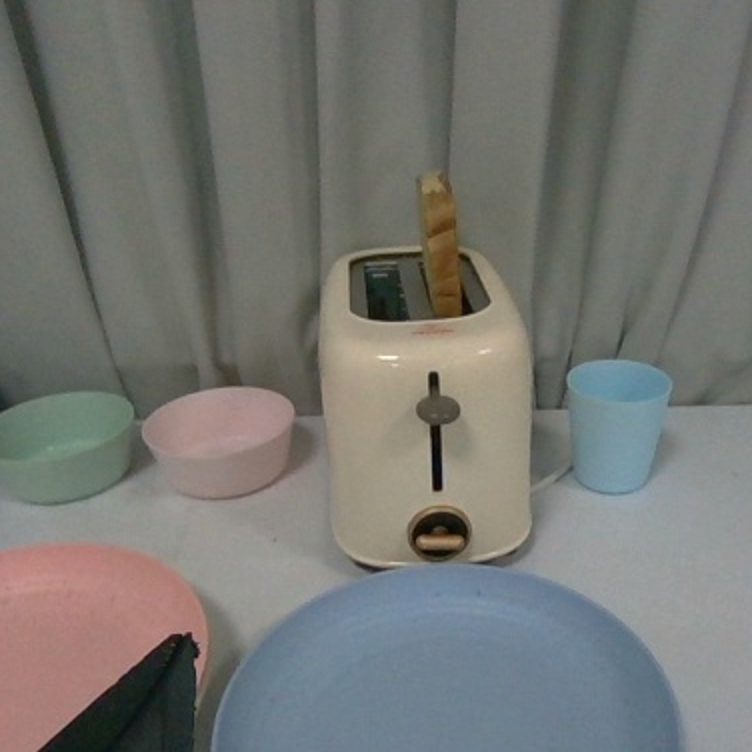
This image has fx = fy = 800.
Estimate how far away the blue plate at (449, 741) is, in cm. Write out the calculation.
Actual size ≈ 22.2 cm
Opposite edges: (215, 748), (681, 748)
Size in pixels = 681 − 215 = 466 px
Distance from the camera = focal length × actual size / size in pixels = 800 × 22.2 / 466 = 38.1 cm
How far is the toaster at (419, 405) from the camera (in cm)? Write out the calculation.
Actual size ≈ 12.6 cm
Opposite edges: (324, 411), (532, 398)
Size in pixels = √((532 − 324)² + (411 − 398)²) = 208 px
Distance from the camera = focal length × actual size / size in pixels = 800 × 12.6 / 208 = 48.5 cm
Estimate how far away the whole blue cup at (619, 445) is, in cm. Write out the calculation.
Actual size ≈ 10.2 cm
Opposite edges: (619, 361), (619, 493)
Size in pixels = 493 − 361 = 132 px
Distance from the camera = focal length × actual size / size in pixels = 800 × 10.2 / 132 = 61.8 cm
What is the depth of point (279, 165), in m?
0.580
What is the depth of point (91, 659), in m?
0.459
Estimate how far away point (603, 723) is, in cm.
40.8
